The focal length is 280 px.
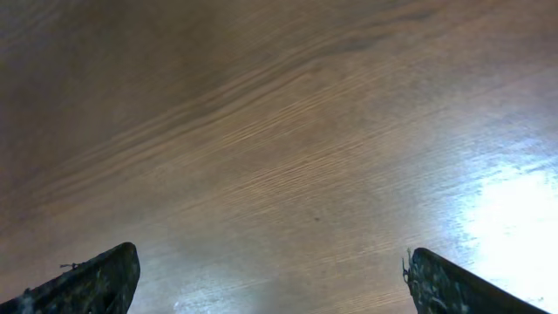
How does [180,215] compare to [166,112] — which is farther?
[180,215]

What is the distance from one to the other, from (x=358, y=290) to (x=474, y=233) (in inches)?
4.78

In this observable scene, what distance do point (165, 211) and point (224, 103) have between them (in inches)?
5.59

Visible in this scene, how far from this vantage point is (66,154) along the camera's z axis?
32.9cm

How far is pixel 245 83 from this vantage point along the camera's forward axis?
26.5 centimetres

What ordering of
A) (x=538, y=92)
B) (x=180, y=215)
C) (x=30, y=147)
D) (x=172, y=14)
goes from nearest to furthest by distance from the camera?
(x=538, y=92) < (x=172, y=14) < (x=180, y=215) < (x=30, y=147)

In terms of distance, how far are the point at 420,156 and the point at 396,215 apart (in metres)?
0.06

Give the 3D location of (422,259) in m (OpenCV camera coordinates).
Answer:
(0.045, 0.032, 0.087)

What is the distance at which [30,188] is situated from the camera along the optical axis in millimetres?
352

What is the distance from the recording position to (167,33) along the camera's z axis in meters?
0.27

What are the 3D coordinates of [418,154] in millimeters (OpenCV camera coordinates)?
(124, -1, 247)

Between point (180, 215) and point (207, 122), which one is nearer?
point (207, 122)

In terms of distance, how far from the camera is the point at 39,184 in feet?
1.14

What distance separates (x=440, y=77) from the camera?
23.0 centimetres

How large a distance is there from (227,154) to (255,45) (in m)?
0.11

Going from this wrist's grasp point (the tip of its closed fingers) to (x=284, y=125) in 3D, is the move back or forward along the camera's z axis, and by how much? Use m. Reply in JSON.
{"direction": "forward", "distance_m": 0.172}

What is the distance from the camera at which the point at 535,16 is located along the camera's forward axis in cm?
20.9

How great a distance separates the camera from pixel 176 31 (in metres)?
0.27

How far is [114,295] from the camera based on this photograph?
0.08 metres

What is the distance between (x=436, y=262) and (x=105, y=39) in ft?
1.10

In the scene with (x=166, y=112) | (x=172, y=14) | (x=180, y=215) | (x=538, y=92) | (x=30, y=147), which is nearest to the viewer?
(x=538, y=92)

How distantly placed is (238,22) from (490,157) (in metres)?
0.25

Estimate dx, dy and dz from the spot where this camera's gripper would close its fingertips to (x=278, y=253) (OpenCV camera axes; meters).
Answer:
(0.002, 0.068, 0.204)

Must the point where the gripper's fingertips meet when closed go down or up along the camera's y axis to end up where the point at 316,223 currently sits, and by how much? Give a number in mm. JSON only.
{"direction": "down", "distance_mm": 32}

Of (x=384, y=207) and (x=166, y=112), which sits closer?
(x=384, y=207)

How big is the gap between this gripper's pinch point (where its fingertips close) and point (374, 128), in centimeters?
18.8

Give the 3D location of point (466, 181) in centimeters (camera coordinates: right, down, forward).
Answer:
(16.5, 2.2, 24.4)
